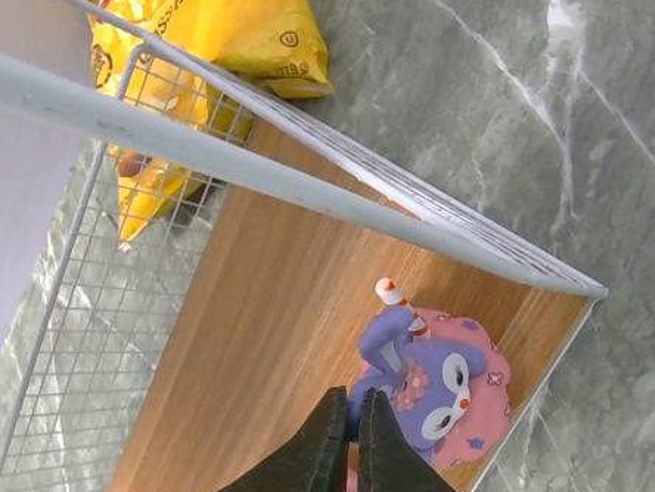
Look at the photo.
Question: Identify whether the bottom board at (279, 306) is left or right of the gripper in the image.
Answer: Left

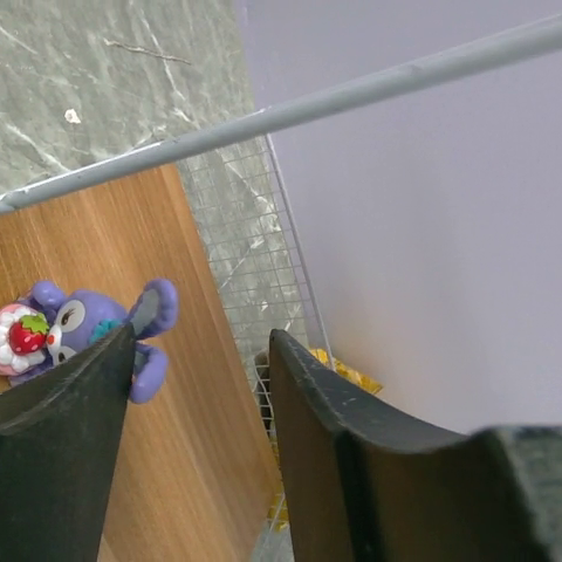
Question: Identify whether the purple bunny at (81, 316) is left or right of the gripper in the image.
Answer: Left

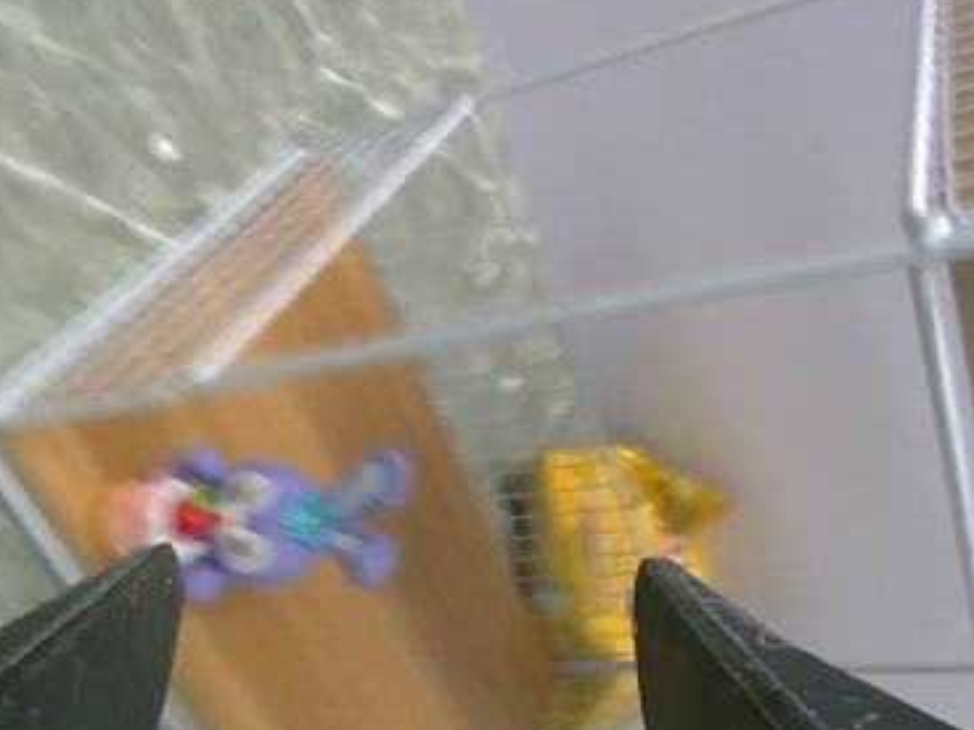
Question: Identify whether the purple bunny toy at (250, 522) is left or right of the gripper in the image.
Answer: Left

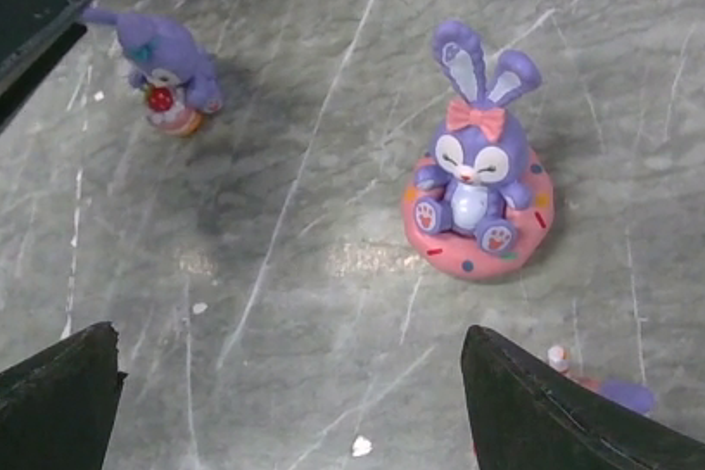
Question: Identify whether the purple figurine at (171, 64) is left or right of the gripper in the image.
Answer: Left

